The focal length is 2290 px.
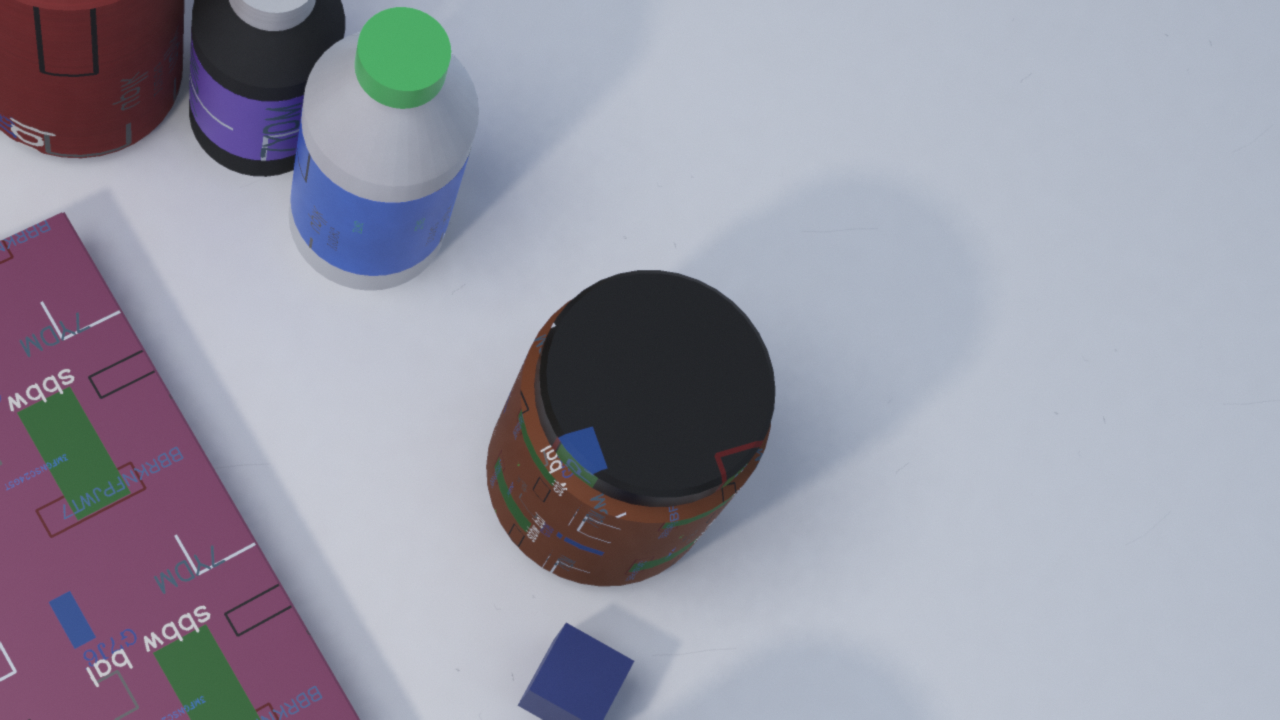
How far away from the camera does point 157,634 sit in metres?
0.76

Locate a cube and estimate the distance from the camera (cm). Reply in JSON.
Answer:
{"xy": [576, 678], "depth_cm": 79.0}

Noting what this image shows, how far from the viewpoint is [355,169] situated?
0.76 metres

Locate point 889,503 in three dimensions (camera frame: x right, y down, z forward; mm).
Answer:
(94, 54, 864)

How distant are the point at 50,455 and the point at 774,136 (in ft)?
1.01

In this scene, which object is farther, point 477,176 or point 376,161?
point 477,176

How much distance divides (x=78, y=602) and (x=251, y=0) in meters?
0.21

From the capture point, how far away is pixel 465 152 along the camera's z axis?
772mm

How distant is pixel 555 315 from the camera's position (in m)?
0.76

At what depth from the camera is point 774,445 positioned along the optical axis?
863 millimetres

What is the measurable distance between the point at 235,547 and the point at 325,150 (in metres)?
0.14

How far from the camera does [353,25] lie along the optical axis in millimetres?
887

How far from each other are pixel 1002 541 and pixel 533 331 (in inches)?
7.64

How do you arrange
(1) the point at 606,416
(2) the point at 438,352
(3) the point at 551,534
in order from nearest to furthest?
(1) the point at 606,416, (3) the point at 551,534, (2) the point at 438,352

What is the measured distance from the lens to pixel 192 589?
0.77 metres

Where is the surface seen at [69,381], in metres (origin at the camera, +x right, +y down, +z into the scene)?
(-0.196, 0.007, 0.787)

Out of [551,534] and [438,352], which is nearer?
[551,534]

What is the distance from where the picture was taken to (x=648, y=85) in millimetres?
903
